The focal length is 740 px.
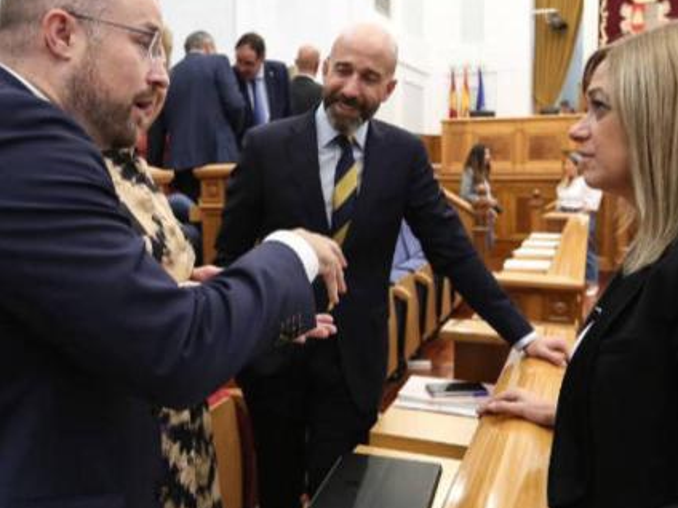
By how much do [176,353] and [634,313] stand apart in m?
0.55

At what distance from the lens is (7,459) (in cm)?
81

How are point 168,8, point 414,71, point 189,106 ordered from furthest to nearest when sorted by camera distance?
point 414,71, point 168,8, point 189,106

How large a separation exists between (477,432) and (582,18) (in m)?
11.3

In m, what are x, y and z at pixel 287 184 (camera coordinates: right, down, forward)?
(-0.12, -0.17, 1.78)

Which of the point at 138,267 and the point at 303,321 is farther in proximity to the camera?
the point at 303,321

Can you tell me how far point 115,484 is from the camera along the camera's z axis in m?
0.91

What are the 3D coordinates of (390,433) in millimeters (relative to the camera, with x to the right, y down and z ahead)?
(109, 375, 1542)

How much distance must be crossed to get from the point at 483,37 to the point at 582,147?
11239 mm

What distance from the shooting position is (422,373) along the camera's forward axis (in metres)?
4.39

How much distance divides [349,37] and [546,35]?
426 inches

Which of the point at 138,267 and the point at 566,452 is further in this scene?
the point at 566,452

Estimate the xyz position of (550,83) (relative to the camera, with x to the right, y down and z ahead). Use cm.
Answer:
(339, -273, 1172)

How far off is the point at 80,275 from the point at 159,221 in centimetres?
50

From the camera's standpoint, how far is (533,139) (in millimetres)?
8804

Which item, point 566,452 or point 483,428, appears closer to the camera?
point 566,452

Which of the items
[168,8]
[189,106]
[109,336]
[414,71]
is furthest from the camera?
[414,71]

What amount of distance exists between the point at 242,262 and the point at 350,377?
0.85 m

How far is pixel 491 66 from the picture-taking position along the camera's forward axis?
1166 centimetres

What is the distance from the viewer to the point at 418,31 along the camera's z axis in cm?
1161

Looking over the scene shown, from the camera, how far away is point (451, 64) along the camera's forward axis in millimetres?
11850

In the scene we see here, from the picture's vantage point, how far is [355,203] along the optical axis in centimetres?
179

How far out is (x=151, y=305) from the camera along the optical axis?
2.60ft
